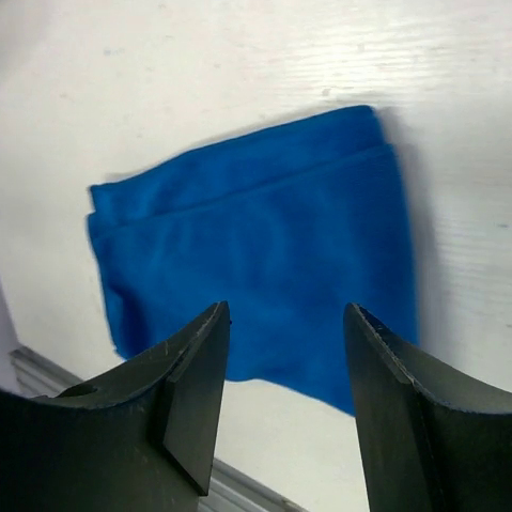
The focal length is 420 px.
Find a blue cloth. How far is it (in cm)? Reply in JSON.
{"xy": [279, 222], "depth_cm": 24.1}
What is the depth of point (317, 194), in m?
0.222
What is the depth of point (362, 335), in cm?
11.7
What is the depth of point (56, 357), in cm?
54.8
